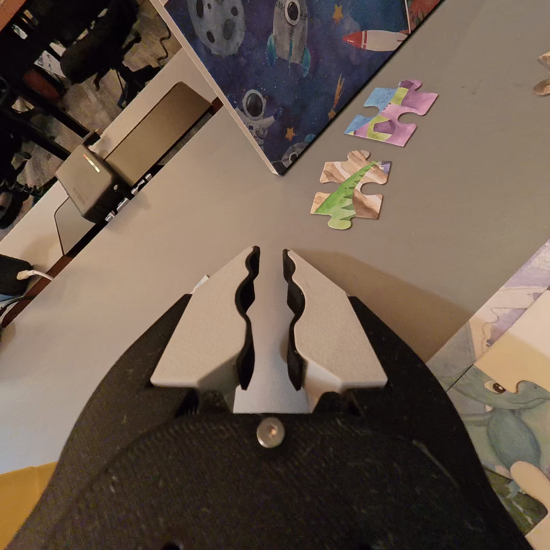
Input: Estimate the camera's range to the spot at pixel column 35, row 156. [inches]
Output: 95.0
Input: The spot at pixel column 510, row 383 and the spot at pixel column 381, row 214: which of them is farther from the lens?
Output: spot at pixel column 381, row 214
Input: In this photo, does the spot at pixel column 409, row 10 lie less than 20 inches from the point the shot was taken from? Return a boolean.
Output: true
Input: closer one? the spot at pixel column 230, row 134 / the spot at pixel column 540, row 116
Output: spot at pixel column 540, row 116
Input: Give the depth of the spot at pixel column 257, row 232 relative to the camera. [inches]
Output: 7.3
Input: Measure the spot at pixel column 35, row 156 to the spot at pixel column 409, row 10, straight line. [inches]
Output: 141.3
